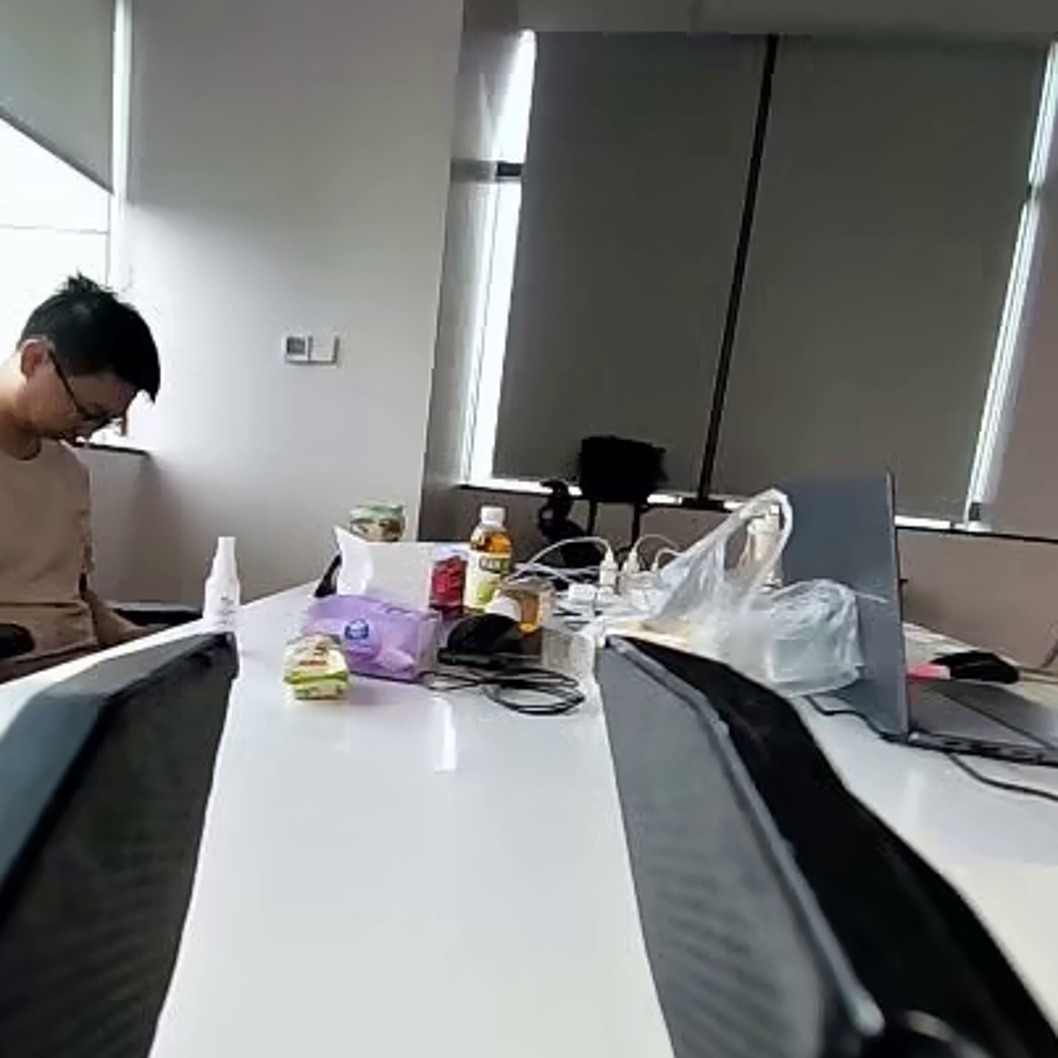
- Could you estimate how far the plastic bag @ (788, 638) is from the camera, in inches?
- Roughly 32.5 inches.
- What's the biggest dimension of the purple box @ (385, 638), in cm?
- Roughly 13.1 centimeters.
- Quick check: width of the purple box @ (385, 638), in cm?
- Roughly 7.1 centimeters.
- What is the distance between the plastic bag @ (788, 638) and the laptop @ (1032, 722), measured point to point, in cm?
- Roughly 25.2 centimeters.
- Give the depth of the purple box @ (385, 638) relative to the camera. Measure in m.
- Roughly 0.790 meters.
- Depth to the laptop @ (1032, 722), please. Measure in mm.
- Roughly 803 millimeters.
